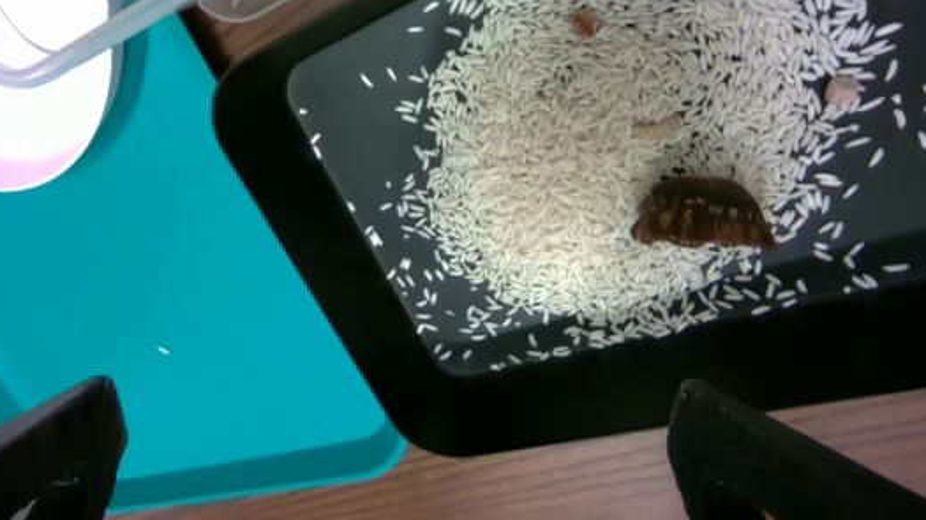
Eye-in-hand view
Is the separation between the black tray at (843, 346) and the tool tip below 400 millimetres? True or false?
True.
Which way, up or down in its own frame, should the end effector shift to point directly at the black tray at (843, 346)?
Down.
